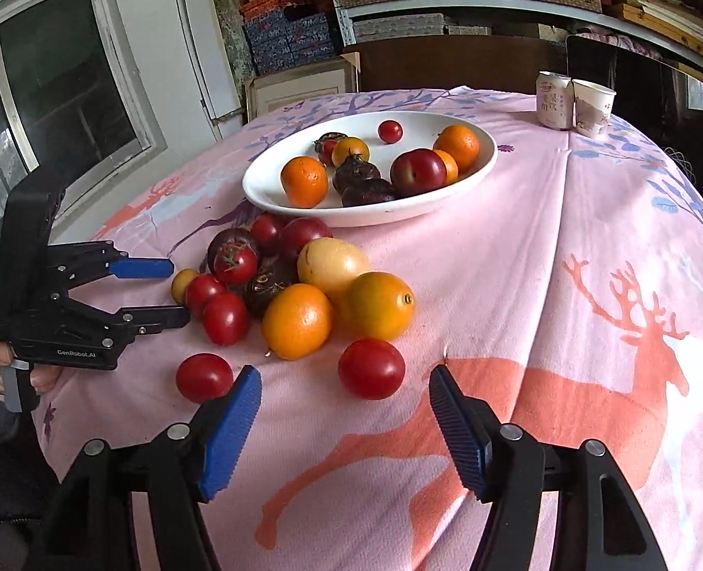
The range from the camera to pixel (450, 505) is 9.5cm.
Measured from the camera, the farther of pixel (577, 191) and pixel (522, 377) is pixel (577, 191).
Of the pair pixel (305, 141) and pixel (325, 446), the one farther out is pixel (305, 141).
